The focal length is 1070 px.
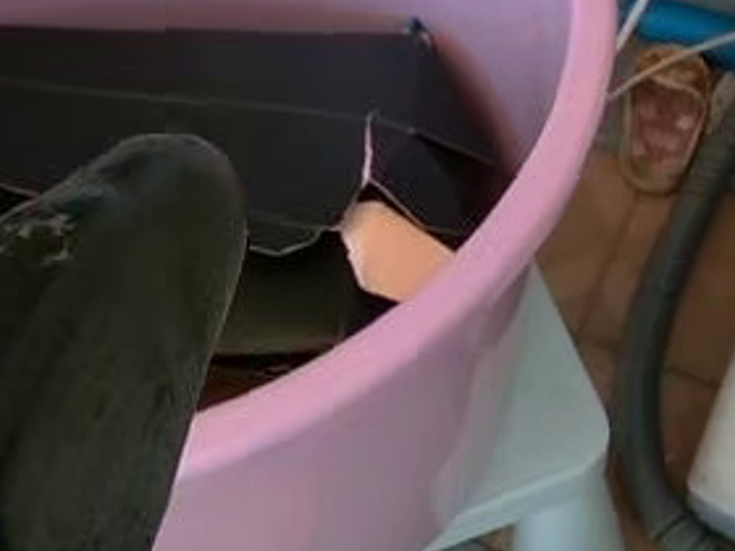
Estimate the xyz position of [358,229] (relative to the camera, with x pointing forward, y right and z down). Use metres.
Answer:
(0.376, -0.003, -0.016)

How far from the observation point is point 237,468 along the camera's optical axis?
24.7cm

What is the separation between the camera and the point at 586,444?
541mm

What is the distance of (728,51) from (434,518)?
0.640m

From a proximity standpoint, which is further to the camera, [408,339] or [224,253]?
[408,339]

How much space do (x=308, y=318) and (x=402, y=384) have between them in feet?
0.419

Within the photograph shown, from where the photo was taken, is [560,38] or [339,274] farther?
[339,274]

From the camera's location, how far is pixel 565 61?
0.295 m

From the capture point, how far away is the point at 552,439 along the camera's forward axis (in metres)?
0.540

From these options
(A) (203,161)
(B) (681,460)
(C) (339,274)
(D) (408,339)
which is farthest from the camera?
(B) (681,460)

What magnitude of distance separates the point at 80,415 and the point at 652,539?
76.3cm

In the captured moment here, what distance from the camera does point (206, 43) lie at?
45.4cm

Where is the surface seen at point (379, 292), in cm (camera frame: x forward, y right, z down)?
(36.9, 0.4, 0.5)

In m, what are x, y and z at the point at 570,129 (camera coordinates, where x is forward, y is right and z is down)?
(0.262, 0.050, -0.036)

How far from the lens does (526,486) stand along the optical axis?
0.534 m

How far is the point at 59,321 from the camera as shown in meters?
0.070

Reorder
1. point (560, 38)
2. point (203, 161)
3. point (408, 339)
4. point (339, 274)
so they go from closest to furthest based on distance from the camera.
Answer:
1. point (203, 161)
2. point (408, 339)
3. point (560, 38)
4. point (339, 274)

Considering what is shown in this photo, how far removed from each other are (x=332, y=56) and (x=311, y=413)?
0.234 meters

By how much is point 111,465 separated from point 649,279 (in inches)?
32.39

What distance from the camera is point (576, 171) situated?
0.261 m

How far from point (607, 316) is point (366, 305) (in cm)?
53.5

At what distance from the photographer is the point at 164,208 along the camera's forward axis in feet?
0.288

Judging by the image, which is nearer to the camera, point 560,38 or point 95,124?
point 560,38
